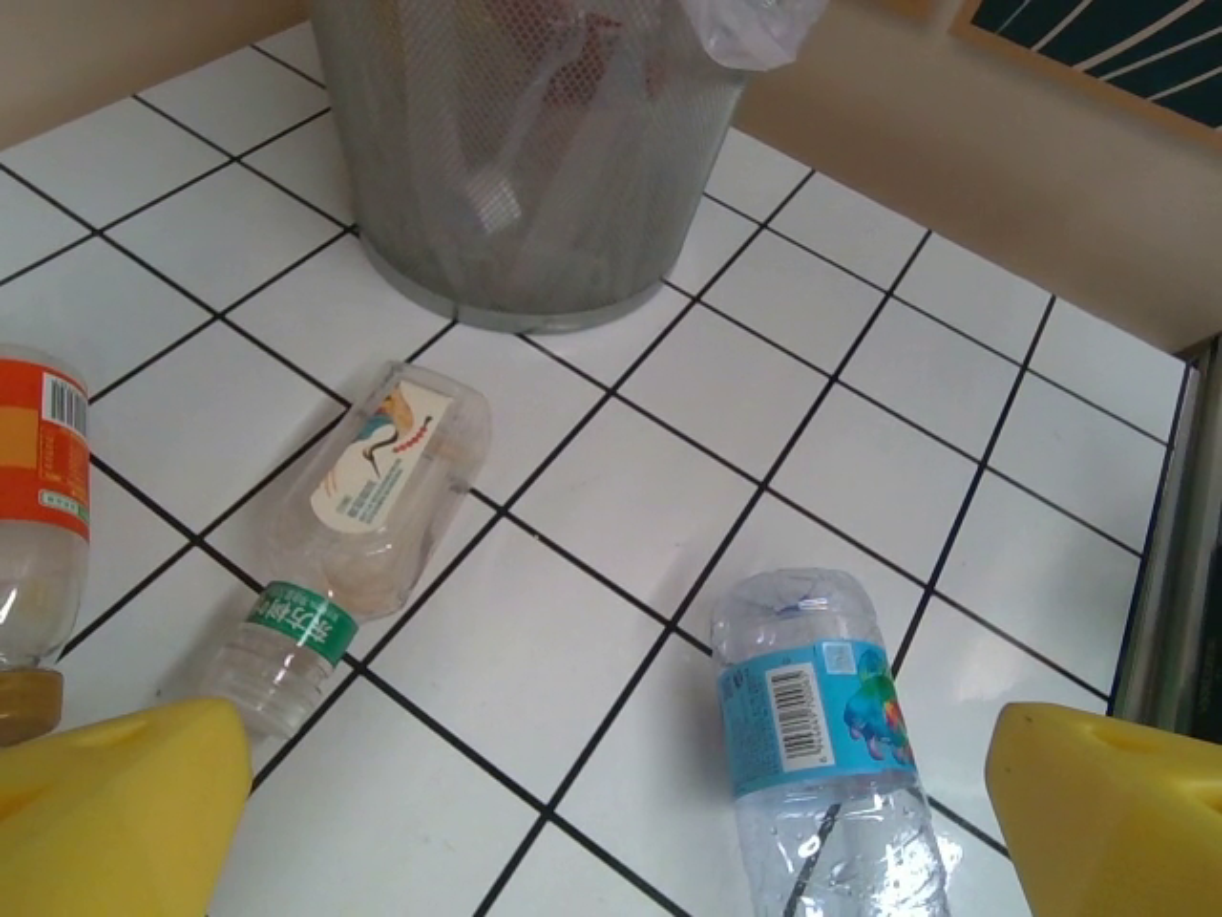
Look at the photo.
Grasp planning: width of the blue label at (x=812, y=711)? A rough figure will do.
roughly 5 centimeters
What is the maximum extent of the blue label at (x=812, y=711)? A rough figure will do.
roughly 6 centimeters
